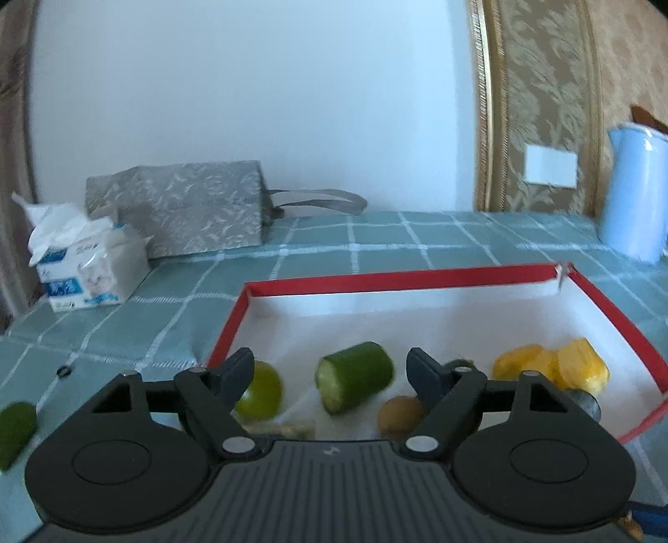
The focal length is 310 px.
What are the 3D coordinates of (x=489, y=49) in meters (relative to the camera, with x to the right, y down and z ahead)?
(0.329, -0.476, 0.457)

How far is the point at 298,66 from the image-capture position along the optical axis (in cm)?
57.0

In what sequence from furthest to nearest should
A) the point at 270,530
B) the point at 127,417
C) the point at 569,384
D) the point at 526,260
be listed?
1. the point at 526,260
2. the point at 569,384
3. the point at 127,417
4. the point at 270,530

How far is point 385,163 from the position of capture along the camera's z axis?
2.198ft

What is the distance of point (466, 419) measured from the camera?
0.07 m

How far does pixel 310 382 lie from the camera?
0.20m

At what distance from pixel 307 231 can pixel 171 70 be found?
1.806 ft

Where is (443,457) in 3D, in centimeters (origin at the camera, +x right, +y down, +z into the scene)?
(2.5, 4.0, 5.8)

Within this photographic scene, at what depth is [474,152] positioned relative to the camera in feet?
1.87

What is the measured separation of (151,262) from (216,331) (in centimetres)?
23.4

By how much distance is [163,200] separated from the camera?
0.39m

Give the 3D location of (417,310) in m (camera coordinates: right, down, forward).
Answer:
(0.075, 0.029, 0.265)

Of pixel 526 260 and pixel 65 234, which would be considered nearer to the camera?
pixel 65 234

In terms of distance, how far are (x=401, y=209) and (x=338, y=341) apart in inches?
21.64

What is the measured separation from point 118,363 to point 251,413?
15.2 cm

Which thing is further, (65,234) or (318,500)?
(65,234)

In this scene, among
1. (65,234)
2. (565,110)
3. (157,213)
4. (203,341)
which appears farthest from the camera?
(565,110)

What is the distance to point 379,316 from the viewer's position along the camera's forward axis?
26.2 centimetres

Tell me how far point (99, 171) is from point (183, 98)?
31.8cm

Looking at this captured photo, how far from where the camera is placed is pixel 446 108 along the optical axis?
0.61 meters

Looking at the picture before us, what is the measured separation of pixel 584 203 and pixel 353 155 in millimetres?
626

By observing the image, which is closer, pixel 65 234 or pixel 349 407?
pixel 349 407

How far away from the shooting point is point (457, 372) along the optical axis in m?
0.10
